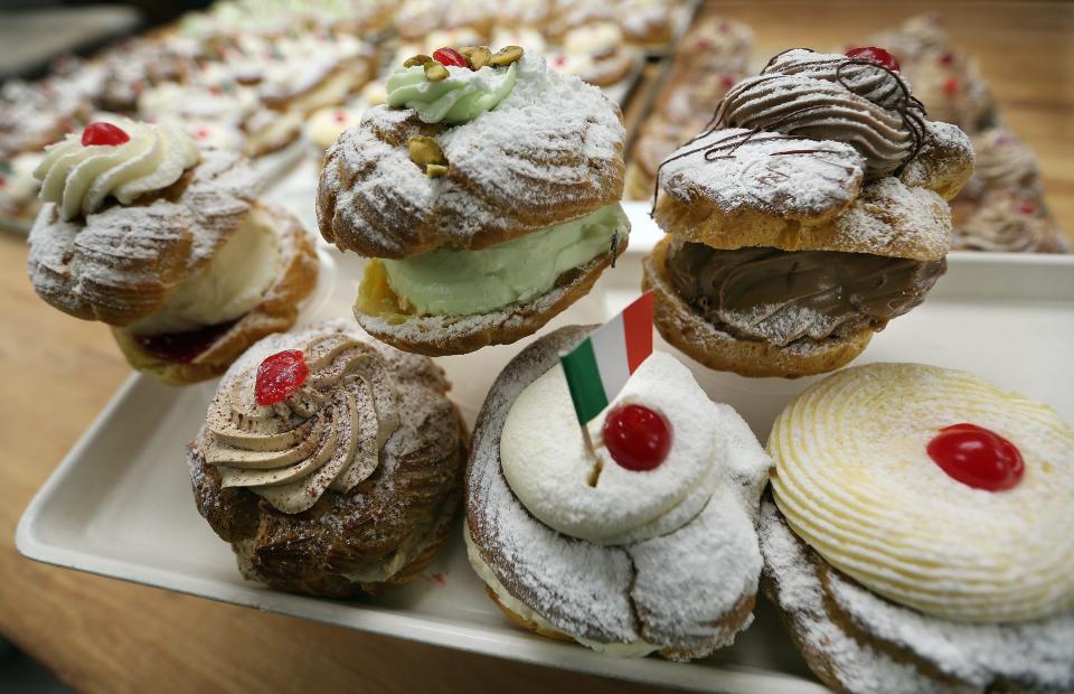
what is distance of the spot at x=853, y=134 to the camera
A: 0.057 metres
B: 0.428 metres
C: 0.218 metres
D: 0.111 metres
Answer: C
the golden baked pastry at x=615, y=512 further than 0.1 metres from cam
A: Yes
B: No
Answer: A
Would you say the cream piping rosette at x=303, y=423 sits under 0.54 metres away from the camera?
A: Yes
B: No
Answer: A
